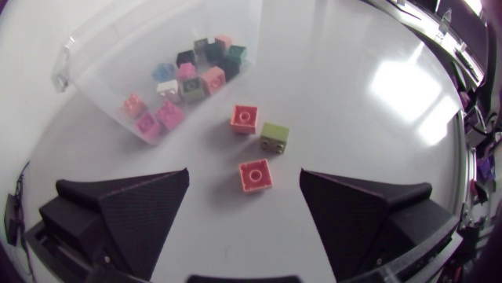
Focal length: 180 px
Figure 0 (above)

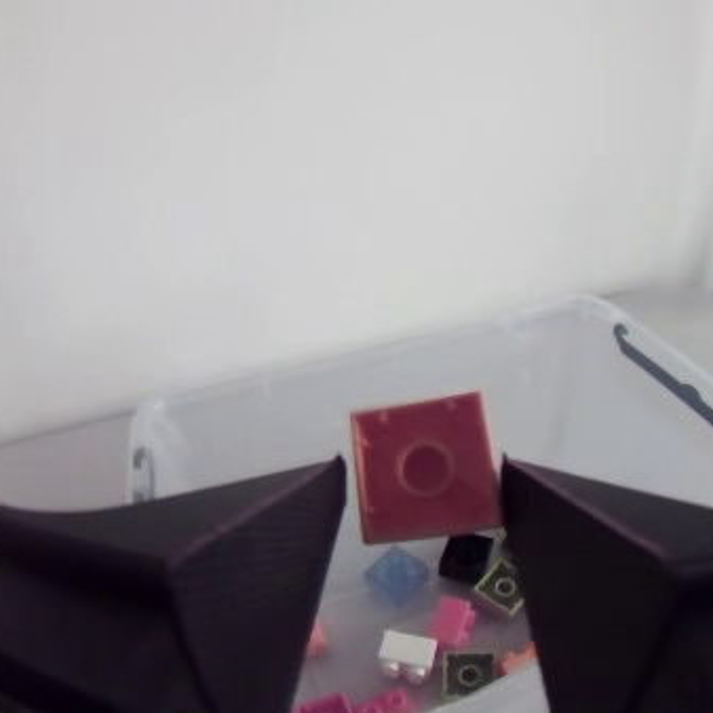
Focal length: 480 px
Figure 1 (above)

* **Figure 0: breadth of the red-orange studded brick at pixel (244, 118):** 3 centimeters.
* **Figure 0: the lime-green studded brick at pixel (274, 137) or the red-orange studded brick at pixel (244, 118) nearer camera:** The lime-green studded brick.
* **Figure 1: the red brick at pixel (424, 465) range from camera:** 10 centimeters.
